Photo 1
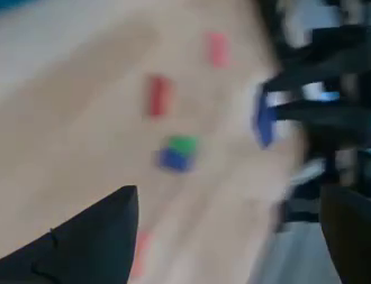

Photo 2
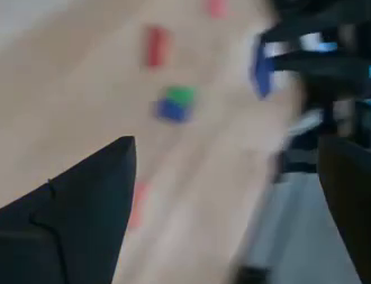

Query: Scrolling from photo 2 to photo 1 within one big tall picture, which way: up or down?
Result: up
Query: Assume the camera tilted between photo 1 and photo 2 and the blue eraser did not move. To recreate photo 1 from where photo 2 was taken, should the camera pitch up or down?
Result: up
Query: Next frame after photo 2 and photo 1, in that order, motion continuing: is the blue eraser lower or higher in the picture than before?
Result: lower
